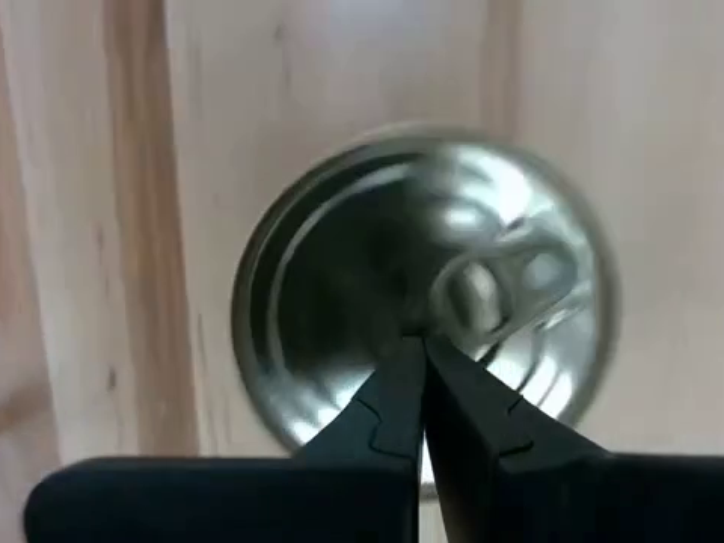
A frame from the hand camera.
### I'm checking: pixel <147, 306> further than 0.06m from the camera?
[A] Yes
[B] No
[A]

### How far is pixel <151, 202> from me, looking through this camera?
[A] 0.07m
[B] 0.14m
[B]

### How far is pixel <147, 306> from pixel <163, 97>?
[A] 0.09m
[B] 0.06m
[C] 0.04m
[B]

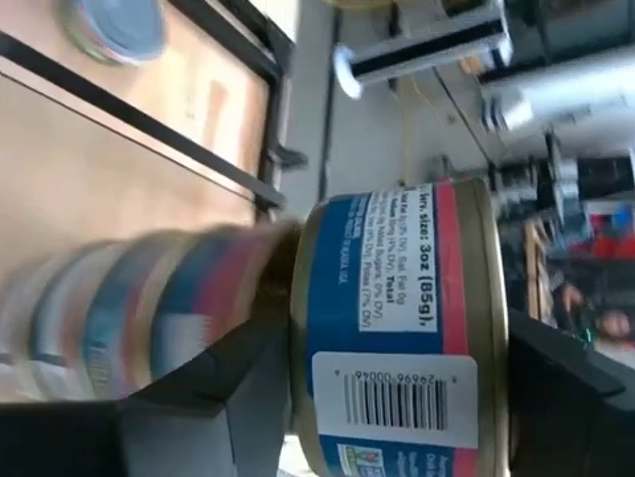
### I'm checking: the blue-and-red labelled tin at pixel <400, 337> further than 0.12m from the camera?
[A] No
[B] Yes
[A]

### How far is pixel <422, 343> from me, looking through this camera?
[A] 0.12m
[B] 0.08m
[B]

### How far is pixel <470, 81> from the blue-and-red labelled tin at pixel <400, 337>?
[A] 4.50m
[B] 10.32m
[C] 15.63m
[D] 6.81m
[A]

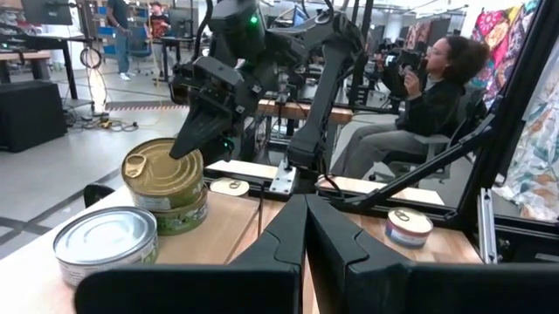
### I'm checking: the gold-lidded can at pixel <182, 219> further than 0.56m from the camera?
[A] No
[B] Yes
[A]

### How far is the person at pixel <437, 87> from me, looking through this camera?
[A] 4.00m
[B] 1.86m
[B]

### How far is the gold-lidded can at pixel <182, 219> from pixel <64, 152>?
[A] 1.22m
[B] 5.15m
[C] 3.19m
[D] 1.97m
[C]

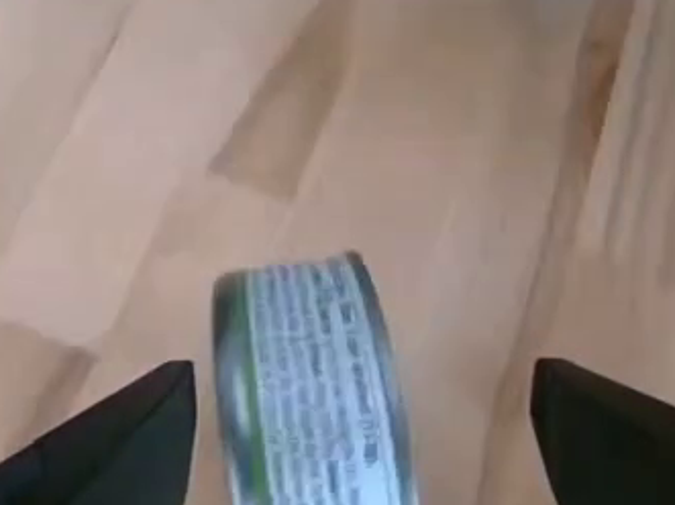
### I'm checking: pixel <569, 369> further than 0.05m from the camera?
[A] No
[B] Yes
[B]

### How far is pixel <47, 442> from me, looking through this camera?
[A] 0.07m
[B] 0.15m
[A]

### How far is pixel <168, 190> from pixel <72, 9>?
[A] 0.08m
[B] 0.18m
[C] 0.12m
[A]

